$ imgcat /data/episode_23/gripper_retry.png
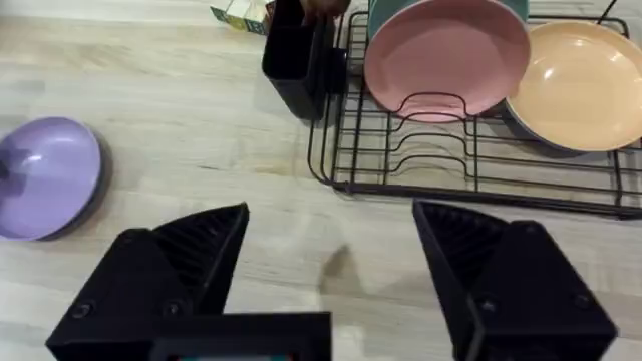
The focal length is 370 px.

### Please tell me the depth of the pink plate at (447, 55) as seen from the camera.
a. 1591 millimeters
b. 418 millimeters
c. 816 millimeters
b

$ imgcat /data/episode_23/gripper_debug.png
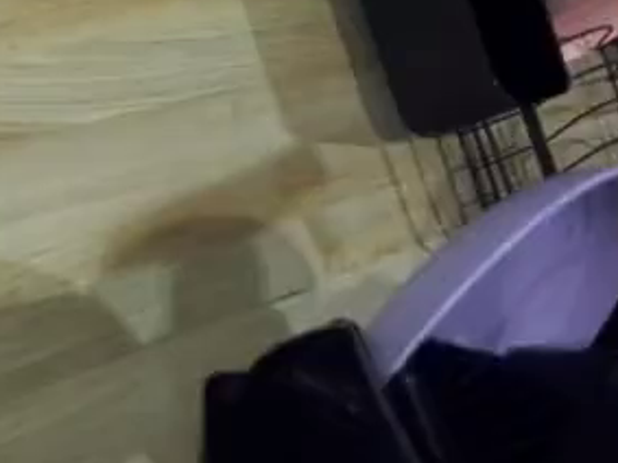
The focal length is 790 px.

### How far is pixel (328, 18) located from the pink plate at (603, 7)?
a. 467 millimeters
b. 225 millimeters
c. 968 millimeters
b

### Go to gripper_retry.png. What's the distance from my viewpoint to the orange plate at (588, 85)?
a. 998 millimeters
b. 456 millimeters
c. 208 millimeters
b

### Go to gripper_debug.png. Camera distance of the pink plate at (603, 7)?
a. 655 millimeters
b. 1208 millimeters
a

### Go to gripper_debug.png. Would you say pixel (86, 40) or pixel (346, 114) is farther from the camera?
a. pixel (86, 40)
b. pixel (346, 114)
b

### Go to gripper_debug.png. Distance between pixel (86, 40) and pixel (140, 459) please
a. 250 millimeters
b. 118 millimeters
a

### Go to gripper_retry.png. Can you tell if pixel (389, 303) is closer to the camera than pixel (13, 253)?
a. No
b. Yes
b

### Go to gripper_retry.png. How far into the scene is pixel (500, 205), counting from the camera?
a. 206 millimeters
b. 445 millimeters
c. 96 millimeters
b

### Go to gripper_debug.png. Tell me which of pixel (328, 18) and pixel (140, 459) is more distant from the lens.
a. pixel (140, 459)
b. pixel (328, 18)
b

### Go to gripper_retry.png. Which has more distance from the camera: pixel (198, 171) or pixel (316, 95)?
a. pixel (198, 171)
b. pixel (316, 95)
a

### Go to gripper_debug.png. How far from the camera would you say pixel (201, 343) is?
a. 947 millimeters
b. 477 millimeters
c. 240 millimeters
b

